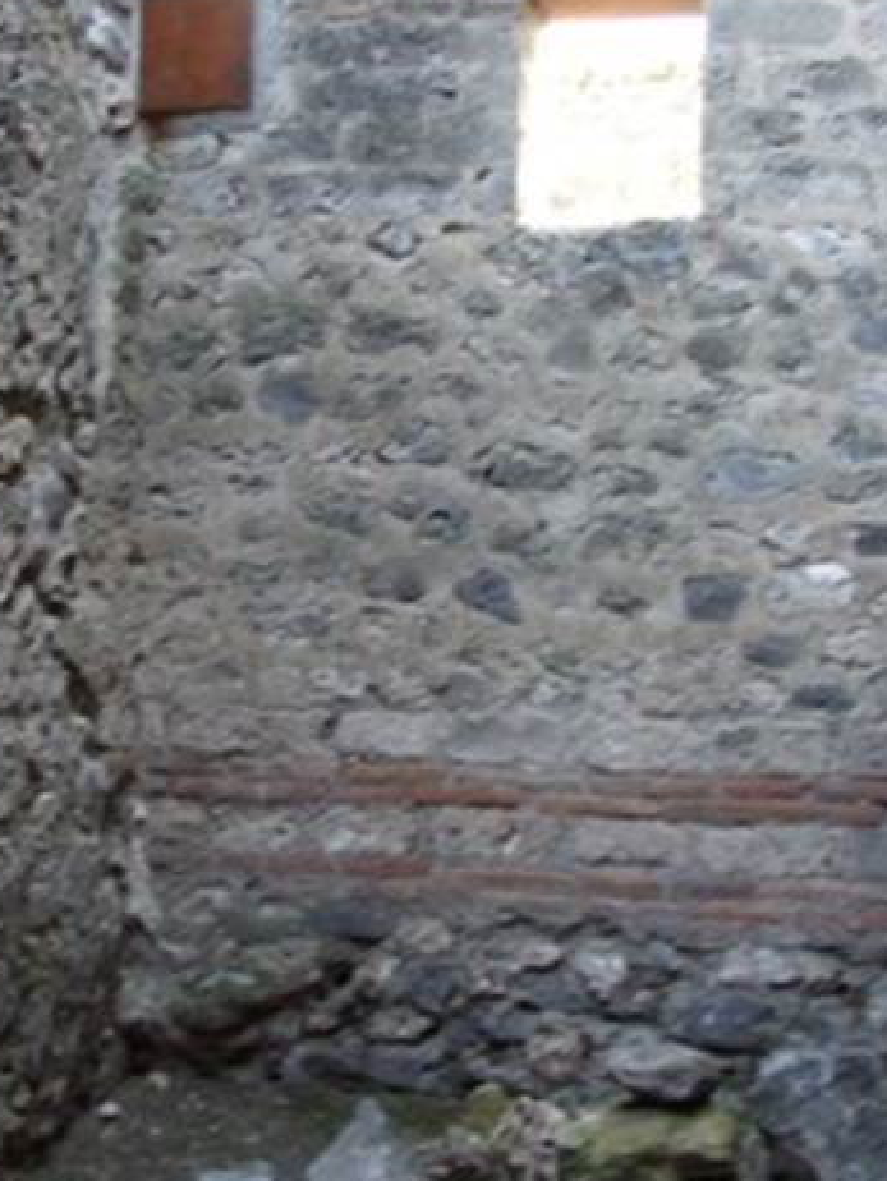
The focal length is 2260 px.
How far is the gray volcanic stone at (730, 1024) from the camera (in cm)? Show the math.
Opposite edges: (670, 1010), (780, 1032)
Actual size ≈ 24.5 cm
Size in pixels = sqrt((780 - 670)^2 + (1032 - 1010)^2) = 112 px
Distance = focal length * actual size / size in pixels = 2260 * 24.5 / 112 = 494.4 cm
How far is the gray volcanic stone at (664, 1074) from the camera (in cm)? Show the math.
Opposite edges: (602, 1054), (722, 1086)
Actual size ≈ 26.9 cm
Size in pixels = sqrt((722 - 602)^2 + (1086 - 1054)^2) = 124 px
Distance = focal length * actual size / size in pixels = 2260 * 26.9 / 124 = 490.3 cm
